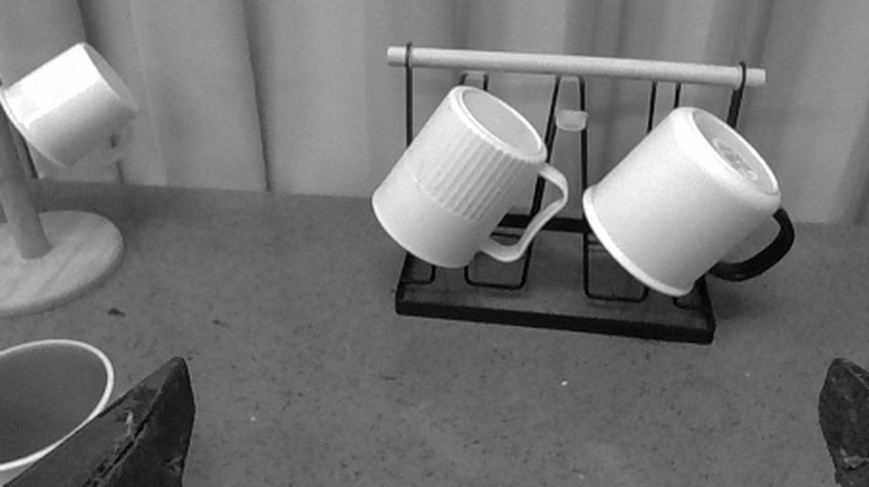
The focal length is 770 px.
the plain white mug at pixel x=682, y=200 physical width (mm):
109
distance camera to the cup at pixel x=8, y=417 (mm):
382
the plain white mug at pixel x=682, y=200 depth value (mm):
450
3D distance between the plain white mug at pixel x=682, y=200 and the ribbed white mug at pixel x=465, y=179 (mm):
129
